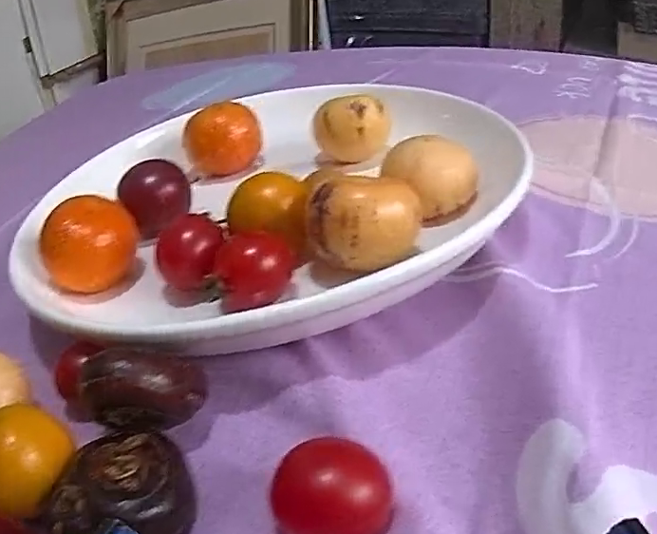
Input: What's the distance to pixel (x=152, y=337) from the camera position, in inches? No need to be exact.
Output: 7 inches
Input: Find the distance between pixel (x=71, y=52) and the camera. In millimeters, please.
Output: 1489 millimeters
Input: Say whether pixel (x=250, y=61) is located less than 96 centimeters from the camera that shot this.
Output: yes
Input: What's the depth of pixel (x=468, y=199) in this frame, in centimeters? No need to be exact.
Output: 26 centimeters
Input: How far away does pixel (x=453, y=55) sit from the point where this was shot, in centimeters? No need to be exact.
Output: 58 centimeters
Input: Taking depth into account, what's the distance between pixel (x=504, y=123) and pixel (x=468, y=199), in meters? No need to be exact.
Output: 0.06 meters
